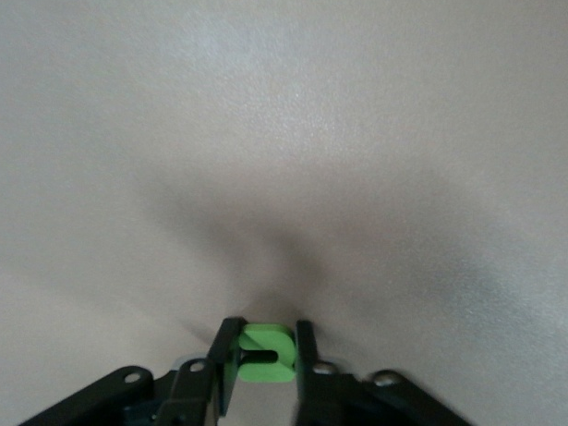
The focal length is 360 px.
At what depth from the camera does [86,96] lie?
5.99 inches

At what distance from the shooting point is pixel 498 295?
0.486 feet

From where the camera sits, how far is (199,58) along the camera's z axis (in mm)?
146

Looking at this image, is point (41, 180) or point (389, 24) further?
point (41, 180)

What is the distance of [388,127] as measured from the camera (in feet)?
0.47

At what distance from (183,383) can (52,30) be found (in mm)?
149

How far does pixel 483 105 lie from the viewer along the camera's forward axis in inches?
5.47

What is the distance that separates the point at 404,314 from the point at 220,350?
0.08m

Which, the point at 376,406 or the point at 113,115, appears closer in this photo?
the point at 376,406

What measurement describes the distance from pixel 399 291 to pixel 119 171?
5.15 inches

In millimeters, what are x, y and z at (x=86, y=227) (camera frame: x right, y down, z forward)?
(-88, 7, 160)

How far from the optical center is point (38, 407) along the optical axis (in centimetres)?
17.5

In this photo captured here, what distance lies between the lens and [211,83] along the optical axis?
0.482 feet

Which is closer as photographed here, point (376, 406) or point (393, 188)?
point (376, 406)

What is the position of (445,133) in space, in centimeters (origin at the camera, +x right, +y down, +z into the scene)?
(6.5, -3.2, 14.2)

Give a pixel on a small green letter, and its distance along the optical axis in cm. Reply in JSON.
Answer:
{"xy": [267, 353], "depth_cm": 15.8}

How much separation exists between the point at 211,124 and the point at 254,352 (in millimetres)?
101

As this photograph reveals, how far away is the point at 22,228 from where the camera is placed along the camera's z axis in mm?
163
